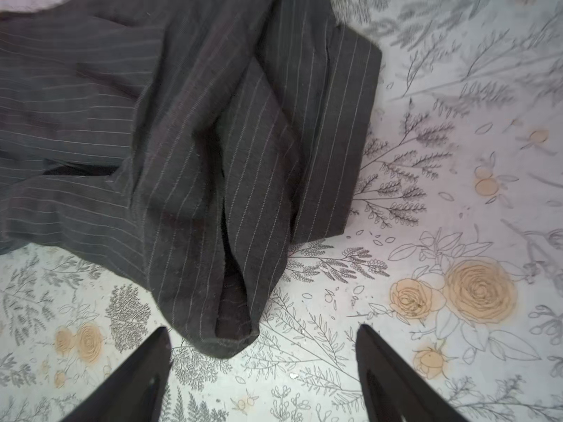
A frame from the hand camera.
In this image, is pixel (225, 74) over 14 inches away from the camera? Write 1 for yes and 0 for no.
0
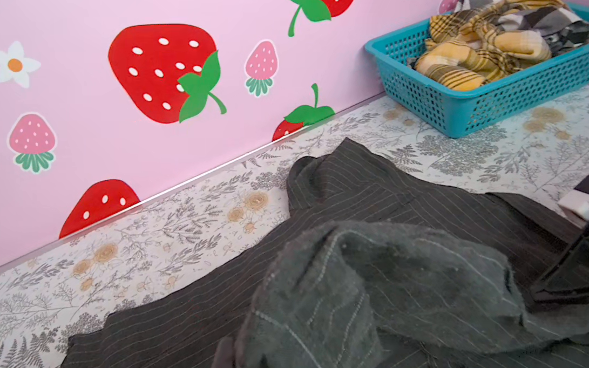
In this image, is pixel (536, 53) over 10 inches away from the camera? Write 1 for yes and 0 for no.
1
